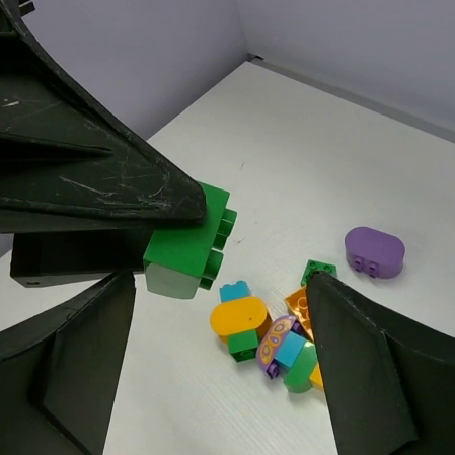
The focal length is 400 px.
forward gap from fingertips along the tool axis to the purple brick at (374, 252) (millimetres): 171
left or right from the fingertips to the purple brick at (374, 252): right
